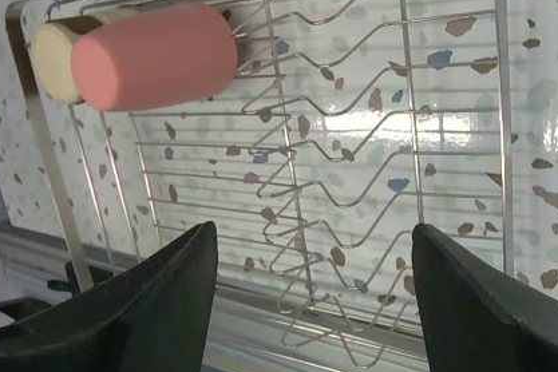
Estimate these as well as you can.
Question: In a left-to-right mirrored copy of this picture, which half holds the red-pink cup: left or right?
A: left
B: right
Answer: B

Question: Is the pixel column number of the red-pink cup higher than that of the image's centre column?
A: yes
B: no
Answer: B

